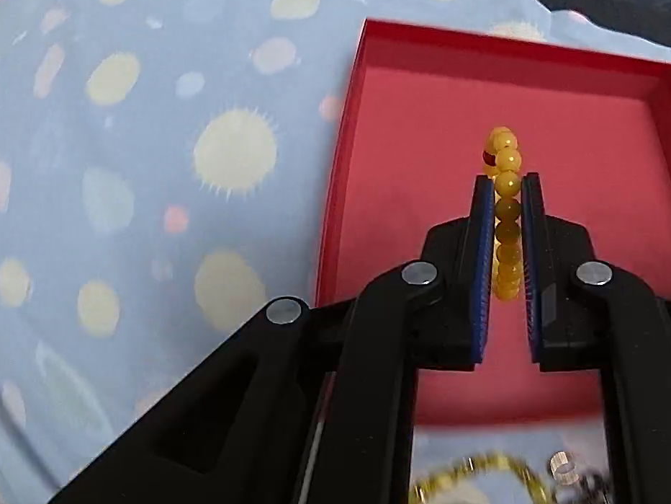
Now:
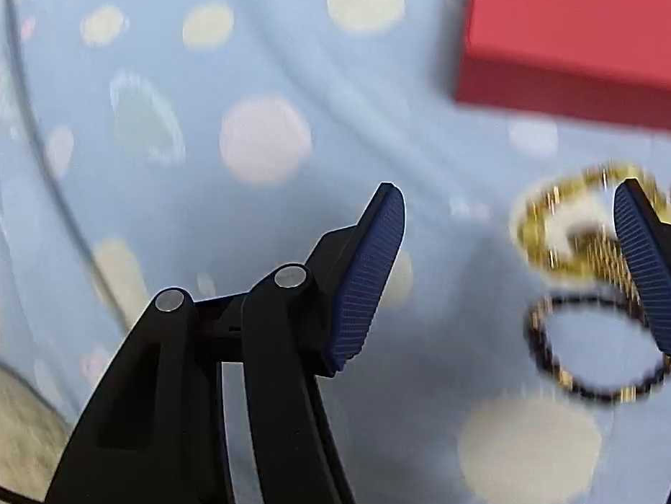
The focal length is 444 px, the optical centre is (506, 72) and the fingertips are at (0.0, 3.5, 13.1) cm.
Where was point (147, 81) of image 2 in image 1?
[63, 360]
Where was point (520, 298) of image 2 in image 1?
out of view
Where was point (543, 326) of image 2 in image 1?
out of view
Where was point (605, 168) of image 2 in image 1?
[474, 458]
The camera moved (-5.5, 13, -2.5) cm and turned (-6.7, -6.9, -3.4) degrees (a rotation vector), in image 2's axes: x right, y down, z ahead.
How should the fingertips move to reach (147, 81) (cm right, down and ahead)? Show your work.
Match in image 1: (63, 360)
Lens distortion: too large to triangulate
Depth ≈ 18.4 cm
Right of the camera ≈ -19.6 cm
Down from the camera ≈ 0.5 cm
Offset = (right, down, depth) − fingertips = (-19.6, 0.5, 18.4) − (0.0, 3.5, 13.1) = (-19.6, -3.0, 5.3) cm
Between the fingers? no
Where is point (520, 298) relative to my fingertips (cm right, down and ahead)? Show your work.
Match in image 1: out of view, so can't triangulate
Depth ≈ 17.1 cm
Right of the camera ≈ 0.6 cm
Down from the camera ≈ 9.5 cm
Offset = (right, down, depth) − fingertips = (0.6, 9.5, 17.1) − (0.0, 3.5, 13.1) = (0.6, 6.0, 4.0) cm
Between the fingers? no
